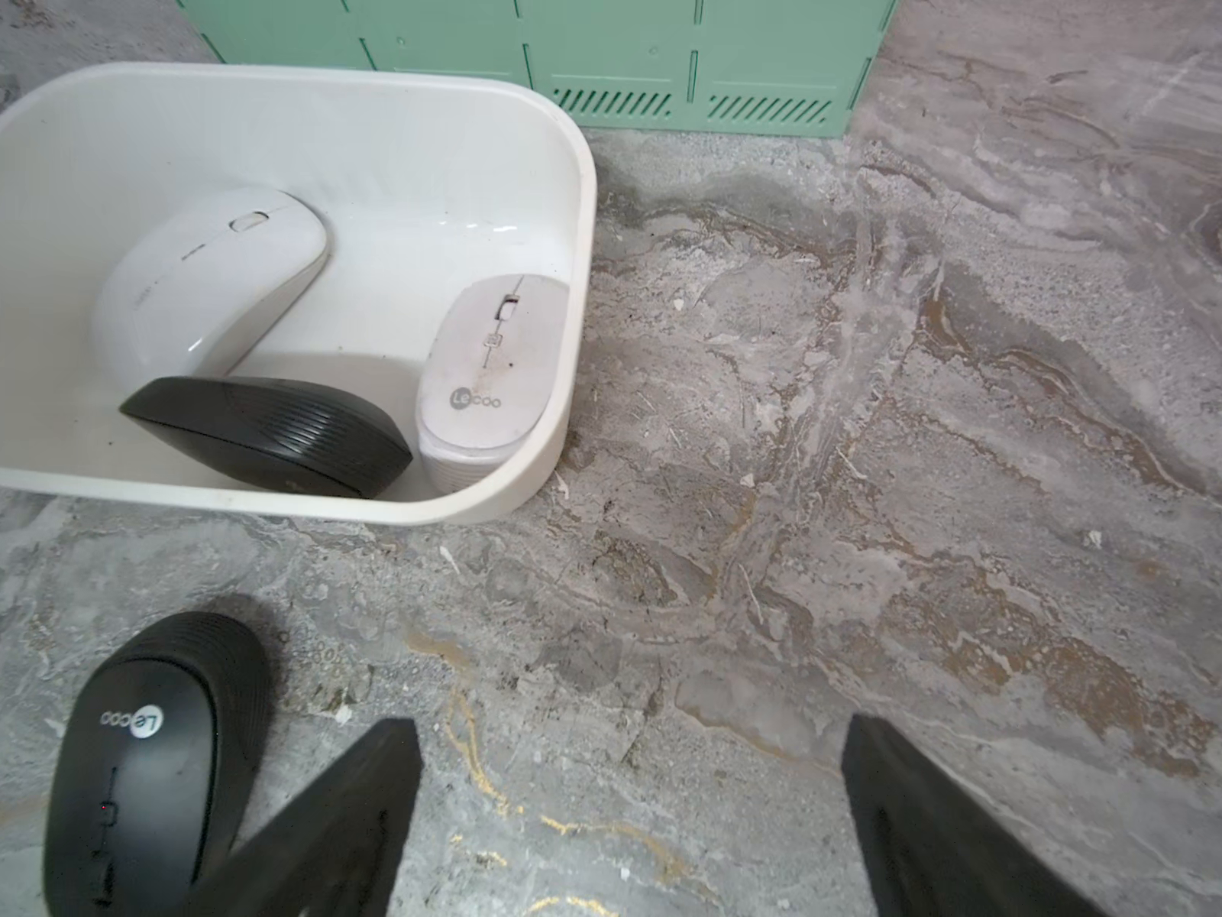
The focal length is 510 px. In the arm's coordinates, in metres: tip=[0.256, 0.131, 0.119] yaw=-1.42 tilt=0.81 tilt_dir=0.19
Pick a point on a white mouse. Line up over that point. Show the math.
White mouse: at (203, 284)
Spot straight below the gripper: (649, 695)
Error right in the picture ≈ -0.193 m
Error up in the picture ≈ 0.154 m
Picture right, in the arm's axes = (cos(yaw), sin(yaw)) = (cos(-1.42), sin(-1.42)) = (0.150, -0.989)
Picture up, in the arm's axes = (-sin(yaw), cos(yaw)) = (0.989, 0.150)
Move = error right × picture right + error up × picture up = -0.193 × (0.150, -0.989) + 0.154 × (0.989, 0.150) = (0.123, 0.214) m
Goal = tip + move = (0.256, 0.131) + (0.123, 0.214) = (0.379, 0.345) m
Distance to move = √(0.123² + 0.214²) = 0.247 m
Lined up to begin with (within 0.02 m)? 0.247 ≥ 0.02, so no
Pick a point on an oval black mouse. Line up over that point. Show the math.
Oval black mouse: at (172, 708)
Spot straight below the gripper: (649, 695)
Error right in the picture ≈ -0.163 m
Error up in the picture ≈ -0.003 m
Picture right, in the arm's axes = (cos(yaw), sin(yaw)) = (cos(-1.42), sin(-1.42)) = (0.150, -0.989)
Picture up, in the arm's axes = (-sin(yaw), cos(yaw)) = (0.989, 0.150)
Move = error right × picture right + error up × picture up = -0.163 × (0.150, -0.989) + (-0.003) × (0.989, 0.150) = (-0.027, 0.161) m
Goal = tip + move = (0.256, 0.131) + (-0.027, 0.161) = (0.229, 0.292) m
Distance to move = √((-0.027)² + 0.161²) = 0.163 m
Lined up to begin with (within 0.02 m)? 0.163 ≥ 0.02, so no
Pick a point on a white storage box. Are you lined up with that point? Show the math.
White storage box: at (443, 170)
Spot straight below the gripper: (649, 695)
Error right in the picture ≈ -0.091 m
Error up in the picture ≈ 0.204 m
Picture right, in the arm's axes = (cos(yaw), sin(yaw)) = (cos(-1.42), sin(-1.42)) = (0.150, -0.989)
Picture up, in the arm's axes = (-sin(yaw), cos(yaw)) = (0.989, 0.150)
Move = error right × picture right + error up × picture up = -0.091 × (0.150, -0.989) + 0.204 × (0.989, 0.150) = (0.188, 0.121) m
Goal = tip + move = (0.256, 0.131) + (0.188, 0.121) = (0.444, 0.252) m
Distance to move = √(0.188² + 0.121²) = 0.224 m
Lined up (within 0.02 m)? 0.224 ≥ 0.02, so no
